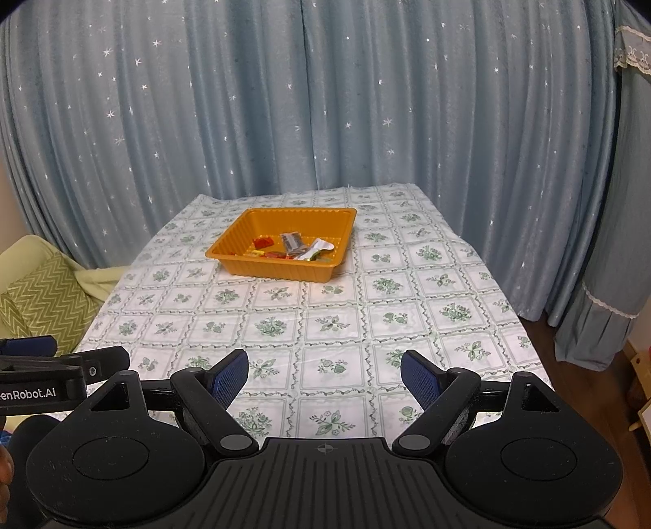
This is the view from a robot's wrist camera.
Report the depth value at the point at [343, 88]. 84.5 cm
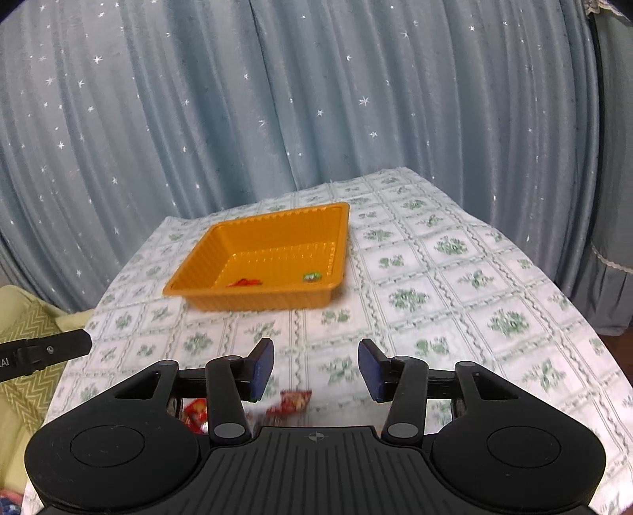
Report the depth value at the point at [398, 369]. 9.5 cm
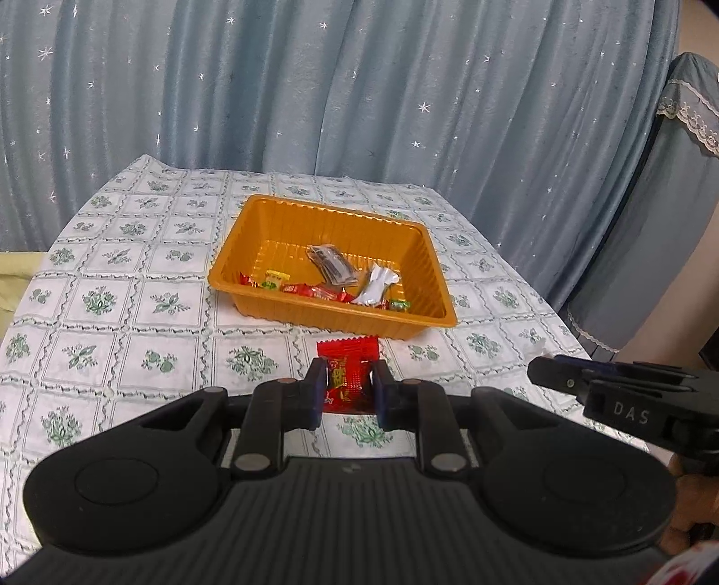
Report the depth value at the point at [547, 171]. 103.5 cm
